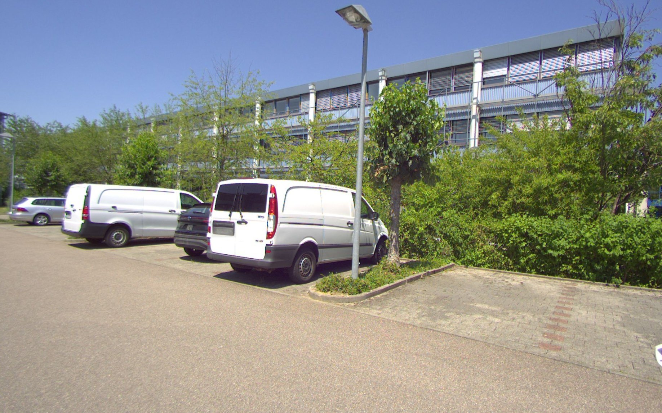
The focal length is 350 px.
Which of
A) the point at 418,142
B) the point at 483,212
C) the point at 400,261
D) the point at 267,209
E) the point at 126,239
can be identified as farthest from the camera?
the point at 126,239

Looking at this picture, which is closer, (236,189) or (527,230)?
(236,189)

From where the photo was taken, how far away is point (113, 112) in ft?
98.3

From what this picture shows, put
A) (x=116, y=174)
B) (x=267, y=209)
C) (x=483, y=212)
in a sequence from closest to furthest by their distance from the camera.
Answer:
(x=267, y=209)
(x=483, y=212)
(x=116, y=174)

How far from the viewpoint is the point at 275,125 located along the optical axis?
48.8 ft

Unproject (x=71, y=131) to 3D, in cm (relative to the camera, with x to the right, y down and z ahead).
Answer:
(-2114, -591, 2875)

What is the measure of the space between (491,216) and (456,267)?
2229 millimetres

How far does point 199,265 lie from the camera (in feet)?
25.7

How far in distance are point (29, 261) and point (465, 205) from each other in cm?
1138

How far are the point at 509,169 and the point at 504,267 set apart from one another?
2.55 meters

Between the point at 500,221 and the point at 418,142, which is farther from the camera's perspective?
the point at 500,221

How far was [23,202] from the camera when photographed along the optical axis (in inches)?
698

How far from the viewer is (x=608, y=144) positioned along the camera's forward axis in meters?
7.75

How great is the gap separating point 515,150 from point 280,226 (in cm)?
671

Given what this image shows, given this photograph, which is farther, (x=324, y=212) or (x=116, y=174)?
(x=116, y=174)

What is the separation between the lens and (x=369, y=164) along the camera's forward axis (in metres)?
7.50

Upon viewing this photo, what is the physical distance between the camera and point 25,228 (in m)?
15.0

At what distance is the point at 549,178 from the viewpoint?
863cm

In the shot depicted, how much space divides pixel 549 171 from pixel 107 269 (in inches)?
412

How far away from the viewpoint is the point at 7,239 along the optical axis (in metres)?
11.3

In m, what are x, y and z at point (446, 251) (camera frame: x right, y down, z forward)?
(3.07, 1.15, 9.50)

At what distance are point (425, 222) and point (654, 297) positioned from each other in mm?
4980

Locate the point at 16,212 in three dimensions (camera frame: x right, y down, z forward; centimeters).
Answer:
(-1561, 30, 1749)
